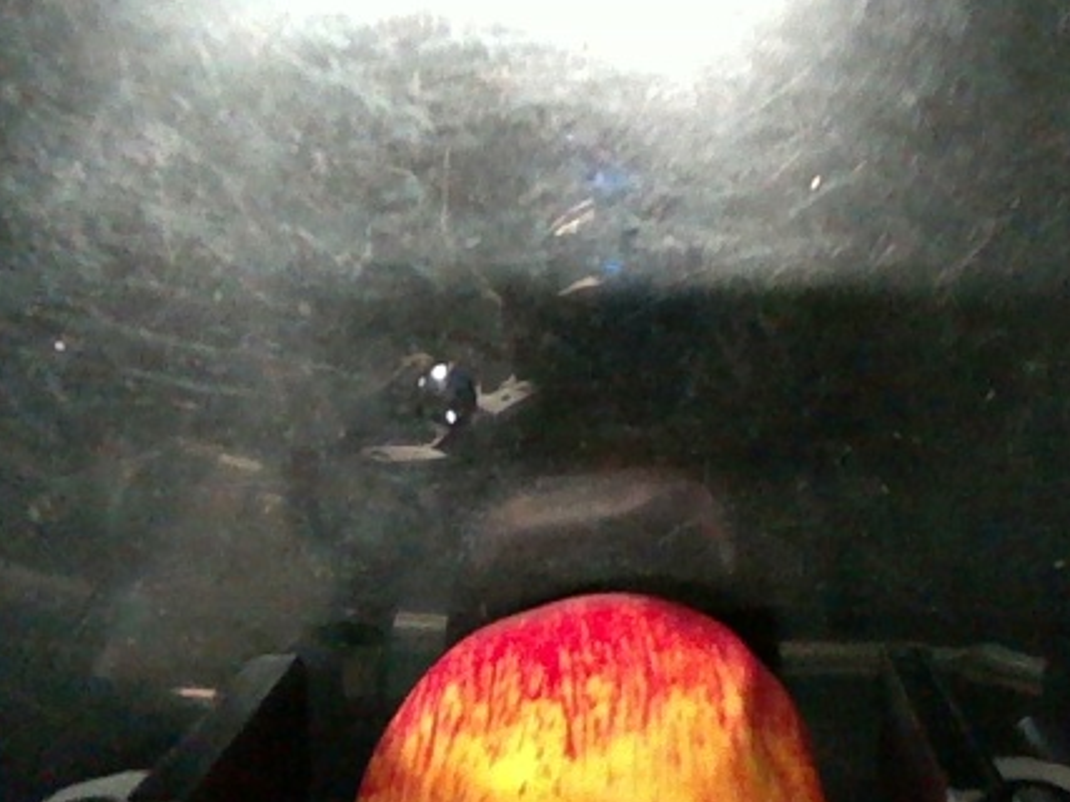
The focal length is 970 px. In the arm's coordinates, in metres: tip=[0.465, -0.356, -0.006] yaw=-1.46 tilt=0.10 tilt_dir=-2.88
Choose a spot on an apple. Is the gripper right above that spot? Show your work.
Apple: at (592, 758)
Going straight down, the gripper lands at: (598, 669)
Gap right in the picture ≈ 0.002 m
Gap up in the picture ≈ 0.019 m (measured parallel to the ground, though from here the point appears below the landing spot)
Picture right, in the arm's axes = (cos(yaw), sin(yaw)) = (cos(-1.46), sin(-1.46)) = (0.111, -0.994)
Picture up, in the arm's axes = (-sin(yaw), cos(yaw)) = (0.994, 0.111)
Move = gap right × picture right + gap up × picture up = 0.002 × (0.111, -0.994) + 0.019 × (0.994, 0.111) = (0.019, 0.000) m
Goal = tip + move = (0.465, -0.356) + (0.019, 0.000) = (0.484, -0.356) m
Length of the move = √(0.019² + 0.000²) = 0.019 m
Lined up (within 0.02 m)? 0.019 < 0.02, so yes
